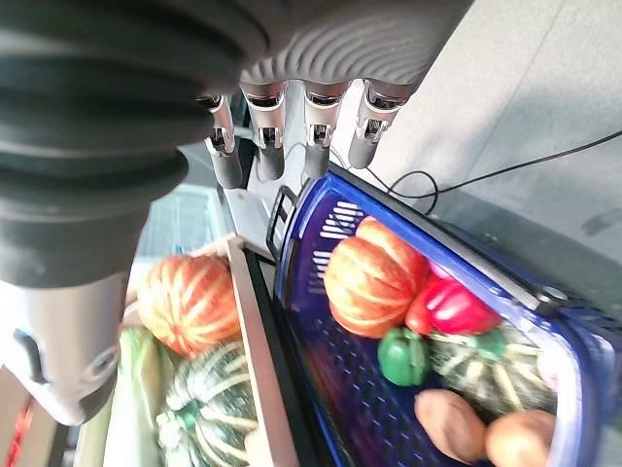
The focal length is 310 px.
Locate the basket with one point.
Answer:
(321,321)

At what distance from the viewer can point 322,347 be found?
0.528m

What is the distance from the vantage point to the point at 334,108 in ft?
0.463

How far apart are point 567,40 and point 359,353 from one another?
2.095ft

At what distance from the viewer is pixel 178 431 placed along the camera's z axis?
462 millimetres

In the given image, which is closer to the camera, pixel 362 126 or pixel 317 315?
pixel 362 126

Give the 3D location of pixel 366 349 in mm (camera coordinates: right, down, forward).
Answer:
(127, 174, 537)

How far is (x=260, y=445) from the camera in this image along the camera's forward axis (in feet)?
1.228

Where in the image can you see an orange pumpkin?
(190, 302)

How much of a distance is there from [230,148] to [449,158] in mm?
685

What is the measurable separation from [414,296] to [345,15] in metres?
0.454

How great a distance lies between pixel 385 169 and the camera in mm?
873

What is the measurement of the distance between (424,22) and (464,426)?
46.0 cm

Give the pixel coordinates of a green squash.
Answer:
(209, 409)

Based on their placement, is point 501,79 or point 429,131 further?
point 429,131

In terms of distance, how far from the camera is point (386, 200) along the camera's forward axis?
0.343 meters

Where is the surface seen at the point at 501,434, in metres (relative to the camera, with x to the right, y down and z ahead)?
(0.239, 0.214, 0.359)

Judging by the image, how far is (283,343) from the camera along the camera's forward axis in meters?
0.512

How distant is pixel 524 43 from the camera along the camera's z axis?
1.914ft

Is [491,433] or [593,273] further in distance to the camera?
[593,273]
